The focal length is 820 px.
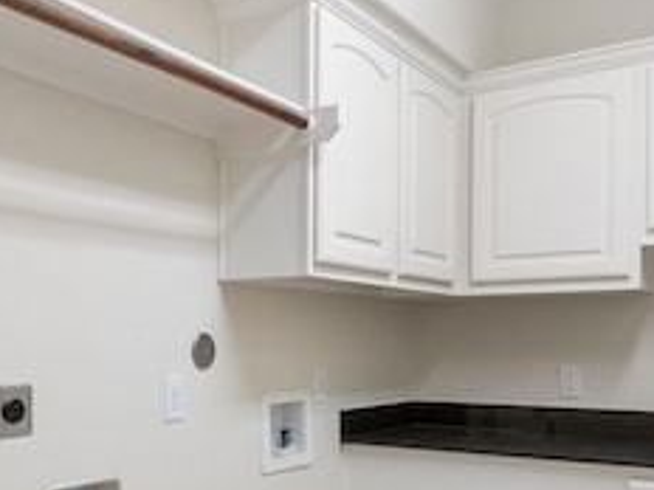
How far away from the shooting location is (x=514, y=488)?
8.43 ft

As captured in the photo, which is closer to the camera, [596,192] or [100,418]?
[100,418]

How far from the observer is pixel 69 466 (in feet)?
5.85

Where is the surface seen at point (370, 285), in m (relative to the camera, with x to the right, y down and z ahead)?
(0.12, 0.14, 2.55)

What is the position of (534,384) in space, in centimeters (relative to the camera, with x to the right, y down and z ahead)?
(78, 55, 322)

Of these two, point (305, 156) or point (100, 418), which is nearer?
point (100, 418)

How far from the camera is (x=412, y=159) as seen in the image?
2700 mm

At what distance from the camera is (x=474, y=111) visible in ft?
9.98

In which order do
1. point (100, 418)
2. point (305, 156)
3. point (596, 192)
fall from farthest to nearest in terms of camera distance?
point (596, 192) > point (305, 156) > point (100, 418)

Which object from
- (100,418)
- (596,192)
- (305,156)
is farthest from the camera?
(596,192)

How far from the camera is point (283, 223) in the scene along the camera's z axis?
7.39ft

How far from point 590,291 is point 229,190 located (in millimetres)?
1271

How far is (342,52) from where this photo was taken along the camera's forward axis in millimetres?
2372

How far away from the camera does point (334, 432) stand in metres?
2.84

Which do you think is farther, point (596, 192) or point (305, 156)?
point (596, 192)

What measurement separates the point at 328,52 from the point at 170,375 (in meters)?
0.96

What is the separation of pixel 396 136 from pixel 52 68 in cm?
115

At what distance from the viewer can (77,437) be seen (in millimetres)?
1809

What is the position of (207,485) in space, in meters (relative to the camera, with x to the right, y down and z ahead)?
(-0.34, 0.68, 2.21)

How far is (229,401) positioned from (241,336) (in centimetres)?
20

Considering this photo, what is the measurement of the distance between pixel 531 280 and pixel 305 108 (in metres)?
1.10

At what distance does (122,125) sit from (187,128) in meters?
0.24

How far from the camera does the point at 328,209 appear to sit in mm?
2277
